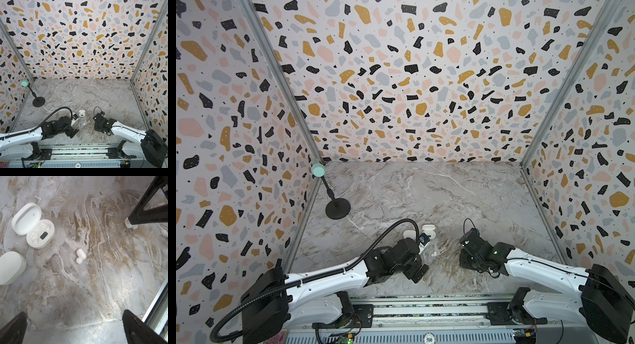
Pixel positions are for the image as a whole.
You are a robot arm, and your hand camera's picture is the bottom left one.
The side-to-side move that centers the gripper on the closed case located at (7, 268) is 11.0 cm to the left.
The approach depth from the fingertips to the closed case located at (7, 268) is about 8.2 cm.
In the wrist camera image, the vertical offset of the closed case located at (7, 268) from the gripper's pointing line is 0.5 cm up.
